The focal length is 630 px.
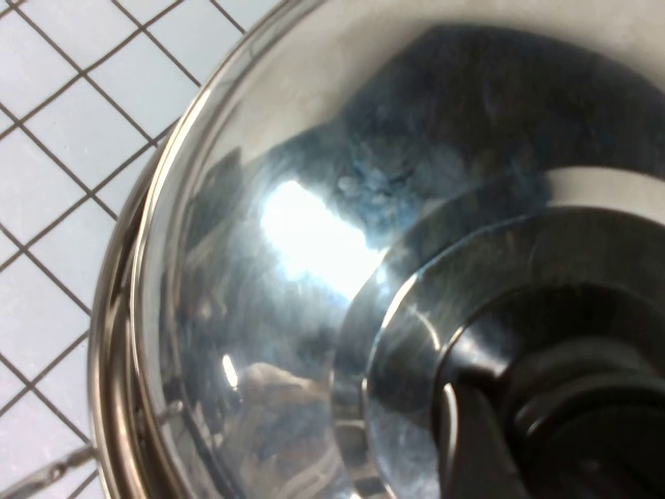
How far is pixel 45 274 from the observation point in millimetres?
294

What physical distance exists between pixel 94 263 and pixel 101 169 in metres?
0.047

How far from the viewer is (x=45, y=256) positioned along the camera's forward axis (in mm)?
295

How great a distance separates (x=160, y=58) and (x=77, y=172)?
0.074 m

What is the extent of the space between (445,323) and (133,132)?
8.92 inches

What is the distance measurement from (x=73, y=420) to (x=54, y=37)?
188mm

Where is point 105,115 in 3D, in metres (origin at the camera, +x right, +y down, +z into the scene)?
(-0.112, -0.073, 0.316)

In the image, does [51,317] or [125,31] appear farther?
[125,31]

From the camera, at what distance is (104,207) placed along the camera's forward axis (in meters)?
0.306

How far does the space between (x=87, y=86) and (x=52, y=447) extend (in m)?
0.173

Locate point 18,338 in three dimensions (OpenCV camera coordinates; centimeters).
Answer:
(-14.0, 3.4, 28.5)

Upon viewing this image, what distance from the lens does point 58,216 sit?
0.985 feet

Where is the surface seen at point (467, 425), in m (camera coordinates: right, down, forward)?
(0.021, 0.025, 0.097)

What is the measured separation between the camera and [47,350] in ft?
0.940

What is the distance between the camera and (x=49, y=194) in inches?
11.88

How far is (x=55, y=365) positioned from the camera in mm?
286

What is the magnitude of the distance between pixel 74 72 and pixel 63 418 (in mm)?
168

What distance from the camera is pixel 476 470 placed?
0.279 feet

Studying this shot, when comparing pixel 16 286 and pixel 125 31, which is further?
pixel 125 31

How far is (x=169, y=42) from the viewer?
33.1 centimetres
